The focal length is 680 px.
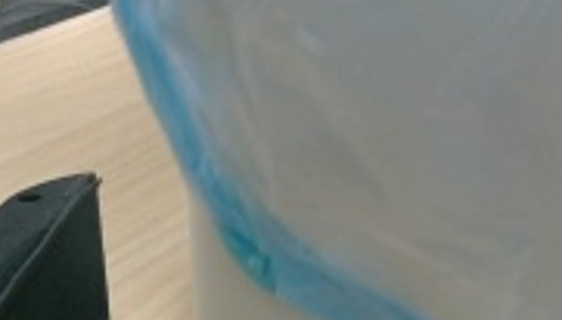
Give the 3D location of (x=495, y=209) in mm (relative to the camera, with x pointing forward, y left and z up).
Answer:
(170, -55, -13)

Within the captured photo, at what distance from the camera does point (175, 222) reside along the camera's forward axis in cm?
37.8

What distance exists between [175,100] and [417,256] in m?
0.080

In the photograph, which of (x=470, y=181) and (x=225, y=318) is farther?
(x=225, y=318)

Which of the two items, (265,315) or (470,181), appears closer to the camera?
(470,181)

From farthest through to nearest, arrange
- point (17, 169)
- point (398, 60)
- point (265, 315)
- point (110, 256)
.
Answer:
point (17, 169) > point (110, 256) > point (265, 315) > point (398, 60)

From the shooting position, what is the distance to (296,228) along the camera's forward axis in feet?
0.628

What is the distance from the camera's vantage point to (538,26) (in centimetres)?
13.4

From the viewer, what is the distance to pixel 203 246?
24.6cm

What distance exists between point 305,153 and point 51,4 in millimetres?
1705

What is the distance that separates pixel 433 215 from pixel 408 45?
2.05 inches

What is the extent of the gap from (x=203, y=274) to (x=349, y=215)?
94mm

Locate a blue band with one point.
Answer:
[330, 287]

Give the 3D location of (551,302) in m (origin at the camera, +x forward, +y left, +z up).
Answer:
(0.193, -0.079, -0.042)

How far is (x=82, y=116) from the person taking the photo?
44.1 cm

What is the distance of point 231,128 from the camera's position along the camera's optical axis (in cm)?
18.0

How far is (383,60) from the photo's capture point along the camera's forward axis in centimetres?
14.7

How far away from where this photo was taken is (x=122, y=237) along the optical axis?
1.201 ft
